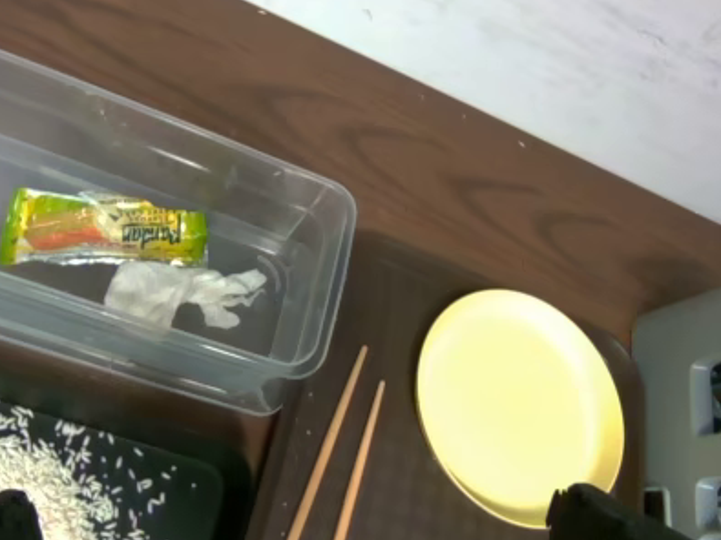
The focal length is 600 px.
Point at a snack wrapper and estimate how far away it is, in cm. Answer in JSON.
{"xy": [94, 227], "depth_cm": 40.9}
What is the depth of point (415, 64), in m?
0.568
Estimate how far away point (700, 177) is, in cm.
59.5
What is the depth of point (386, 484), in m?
0.420
